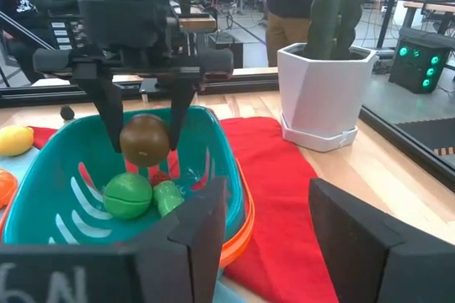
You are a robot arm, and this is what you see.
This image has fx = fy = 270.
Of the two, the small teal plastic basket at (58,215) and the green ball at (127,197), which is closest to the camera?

The small teal plastic basket.

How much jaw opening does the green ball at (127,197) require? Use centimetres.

4.8 centimetres.

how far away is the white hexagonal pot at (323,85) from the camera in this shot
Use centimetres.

37.4 centimetres.

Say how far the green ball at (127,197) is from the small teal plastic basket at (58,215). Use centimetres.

6.2 centimetres.

